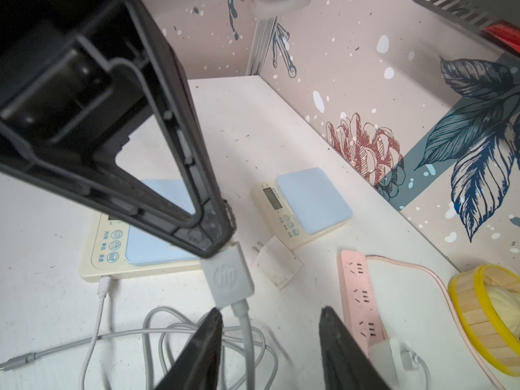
Q: Estimate how far the pink power strip seen at (359, 297) sits to the left or right of the gripper tips. Measure in cm. A rough figure will do. Write numbers in words.
A: right thirteen centimetres
Q: What depth would a depth sensor at the camera report for the loose white adapter seen at (278, 262)? Measure in cm. A rough figure will do. Write numbers in words.
A: thirty centimetres
Q: teleop check: sideways distance from claw to the loose white adapter seen at (278, 262)? Measure in cm. A rough figure will do. Write numbers in words.
A: right one centimetre
Q: Distance the end effector must still advance to draw even with the pink power strip seen at (359, 297)? Measure in cm. A rough figure will do. Write numbers in words.
A: seventeen centimetres
